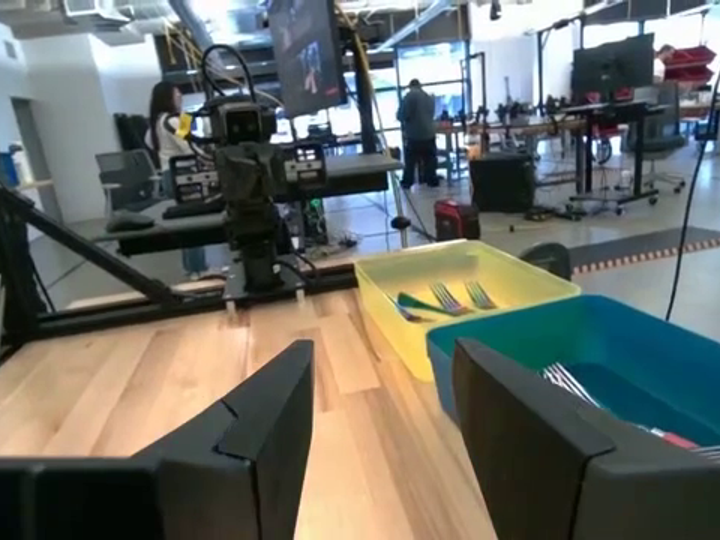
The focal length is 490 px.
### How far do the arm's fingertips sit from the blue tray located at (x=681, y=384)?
382 mm

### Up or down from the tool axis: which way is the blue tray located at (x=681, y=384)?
down

